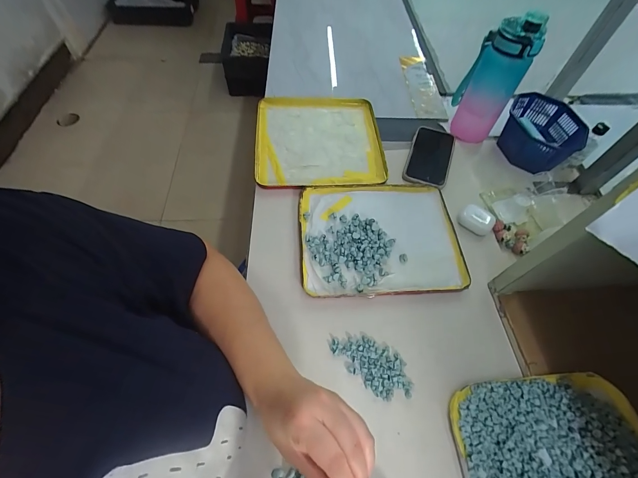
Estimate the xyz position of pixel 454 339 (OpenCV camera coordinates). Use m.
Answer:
(0.183, 0.136, 0.410)

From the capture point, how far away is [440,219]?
512mm

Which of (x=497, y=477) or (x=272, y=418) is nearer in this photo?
(x=272, y=418)

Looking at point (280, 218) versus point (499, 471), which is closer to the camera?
point (499, 471)

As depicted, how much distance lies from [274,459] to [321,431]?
13.8cm

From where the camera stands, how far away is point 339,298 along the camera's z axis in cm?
42.8

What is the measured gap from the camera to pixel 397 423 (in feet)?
1.168

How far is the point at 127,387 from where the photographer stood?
21.4 centimetres

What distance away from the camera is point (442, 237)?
1.623ft

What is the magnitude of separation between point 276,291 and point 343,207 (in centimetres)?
18.4

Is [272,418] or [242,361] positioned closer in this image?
[272,418]

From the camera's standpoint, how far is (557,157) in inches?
21.75

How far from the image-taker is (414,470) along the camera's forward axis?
333 mm

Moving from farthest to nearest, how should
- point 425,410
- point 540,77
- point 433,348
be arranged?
point 540,77 > point 433,348 > point 425,410

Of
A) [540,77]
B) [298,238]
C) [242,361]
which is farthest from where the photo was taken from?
[540,77]

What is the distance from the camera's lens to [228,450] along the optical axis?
27.3cm

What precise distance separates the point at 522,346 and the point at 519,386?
2.27 inches

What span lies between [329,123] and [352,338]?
46.0 cm

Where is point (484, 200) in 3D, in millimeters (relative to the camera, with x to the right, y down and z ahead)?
(304, -70, 555)

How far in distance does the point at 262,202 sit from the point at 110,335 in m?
0.339

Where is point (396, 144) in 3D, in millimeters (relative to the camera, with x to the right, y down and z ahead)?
(160, -195, 625)

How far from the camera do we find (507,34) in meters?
0.503

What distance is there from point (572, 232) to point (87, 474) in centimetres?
44.2
